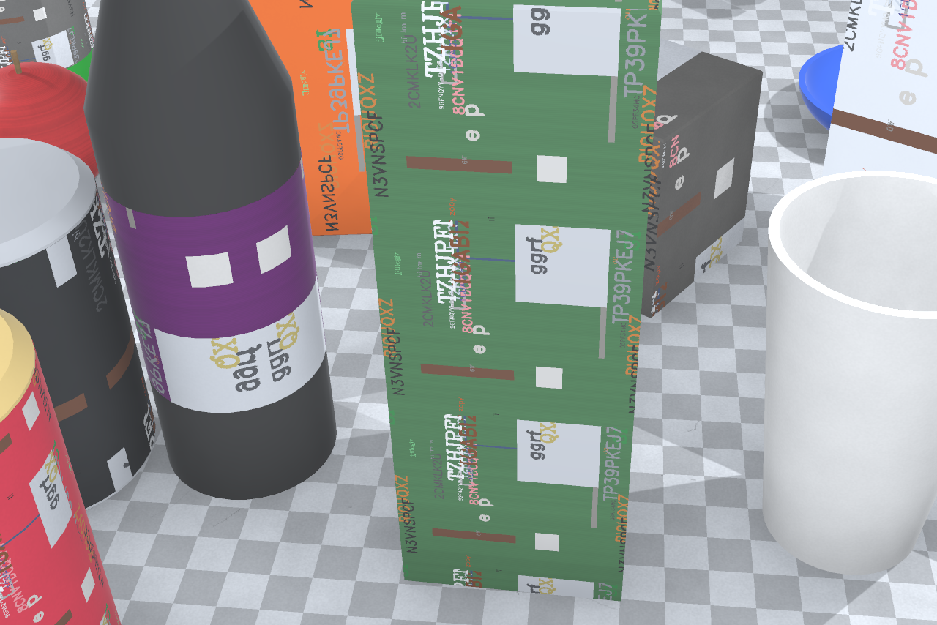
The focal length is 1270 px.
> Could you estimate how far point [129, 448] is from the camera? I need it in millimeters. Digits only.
427
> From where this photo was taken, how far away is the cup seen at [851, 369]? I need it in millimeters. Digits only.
339
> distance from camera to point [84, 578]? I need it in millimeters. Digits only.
338
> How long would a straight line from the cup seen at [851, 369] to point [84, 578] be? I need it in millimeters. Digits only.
212
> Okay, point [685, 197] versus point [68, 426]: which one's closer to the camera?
point [68, 426]
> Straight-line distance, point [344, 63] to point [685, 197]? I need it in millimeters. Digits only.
144
